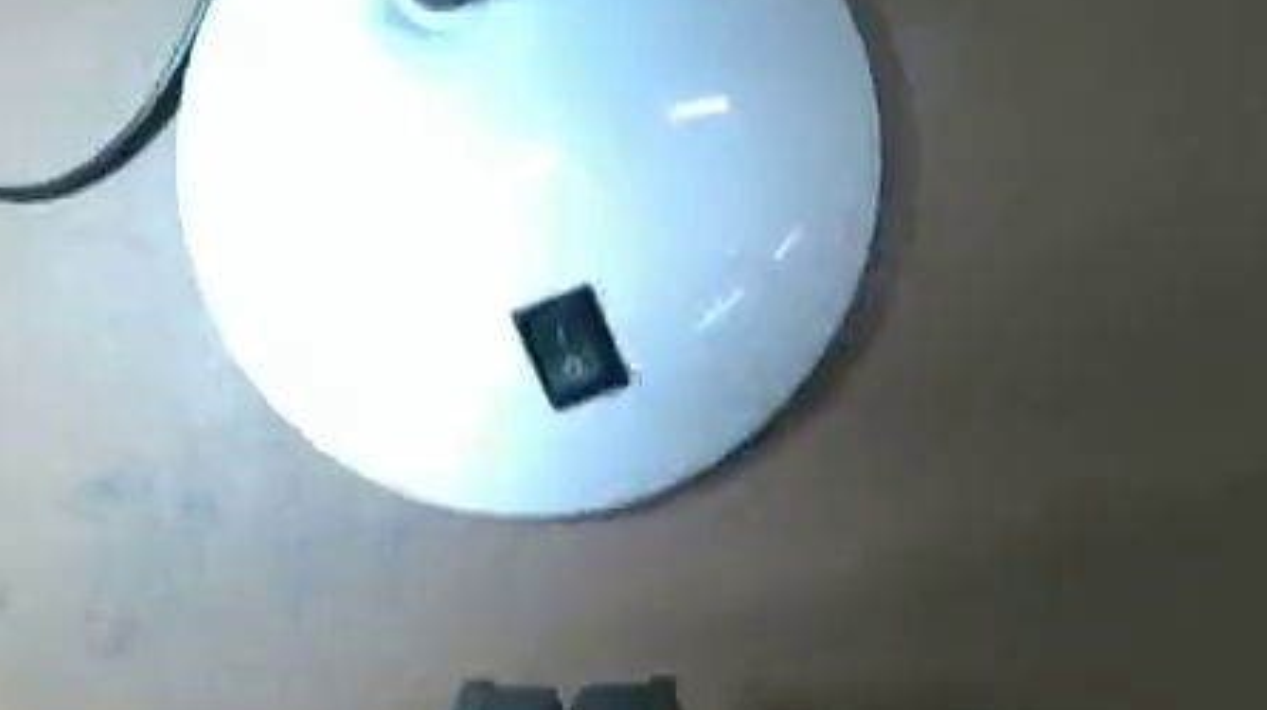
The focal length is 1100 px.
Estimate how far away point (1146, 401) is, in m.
0.218
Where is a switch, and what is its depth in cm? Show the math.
Pixel: (569, 347)
Opposite edges: (549, 296), (593, 397)
Apparent size = √((593 − 549)² + (397 − 296)²) = 110 px
True size ≈ 2.0 cm
Distance from the camera = focal length × true size / apparent size = 1100 × 2.0 / 110 = 20.0 cm
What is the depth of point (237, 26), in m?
0.212
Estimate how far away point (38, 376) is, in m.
0.233
